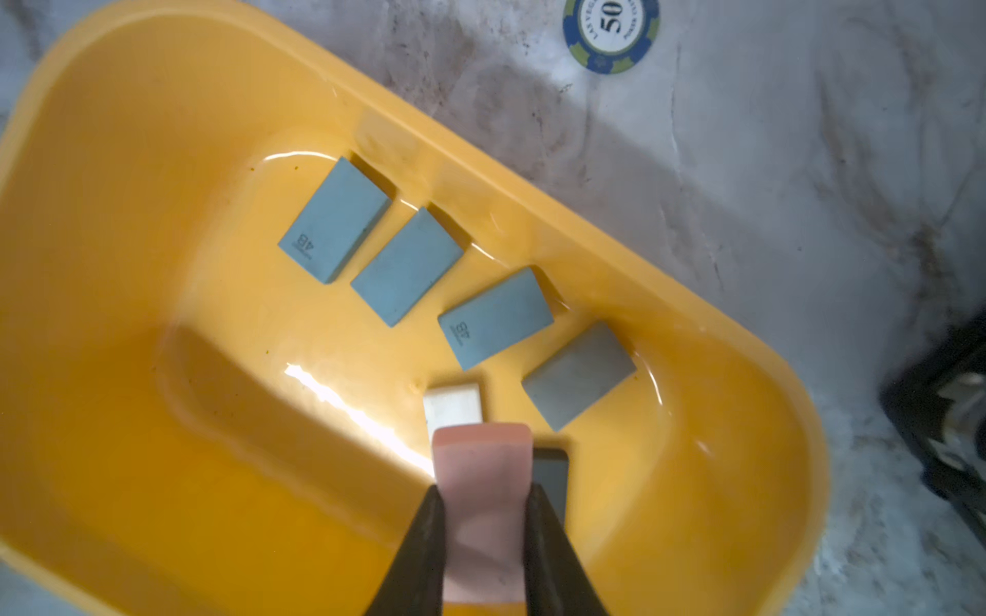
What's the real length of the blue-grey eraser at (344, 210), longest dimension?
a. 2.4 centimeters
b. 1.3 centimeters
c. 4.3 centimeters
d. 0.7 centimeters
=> c
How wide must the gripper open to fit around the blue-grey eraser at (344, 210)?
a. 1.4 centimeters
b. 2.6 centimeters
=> b
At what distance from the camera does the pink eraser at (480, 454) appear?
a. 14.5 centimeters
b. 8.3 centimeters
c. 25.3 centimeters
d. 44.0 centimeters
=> b
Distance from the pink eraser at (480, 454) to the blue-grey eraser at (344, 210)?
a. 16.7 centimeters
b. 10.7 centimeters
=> b
